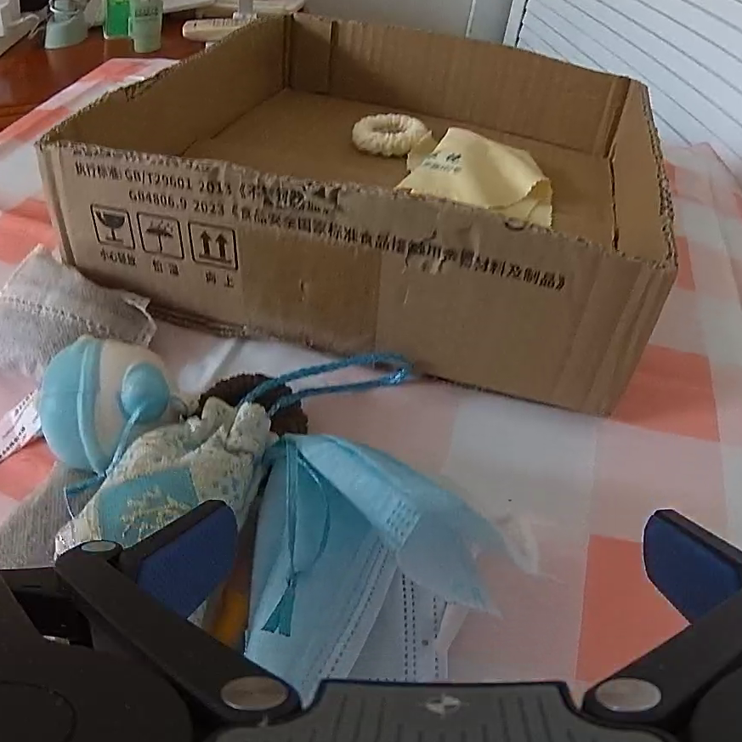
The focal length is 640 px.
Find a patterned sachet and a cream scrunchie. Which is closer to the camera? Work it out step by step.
Patterned sachet: at (184, 461), depth ≈ 16.7 cm
Cream scrunchie: at (386, 134), depth ≈ 35.0 cm
Comparison: 16.7 < 35.0
Closer to the camera: patterned sachet
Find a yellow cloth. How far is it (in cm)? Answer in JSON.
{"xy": [478, 177], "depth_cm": 32.2}
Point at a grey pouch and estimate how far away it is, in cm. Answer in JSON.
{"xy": [57, 313], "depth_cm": 22.2}
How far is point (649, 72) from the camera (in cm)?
59.3
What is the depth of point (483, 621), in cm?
18.6
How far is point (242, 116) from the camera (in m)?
0.38
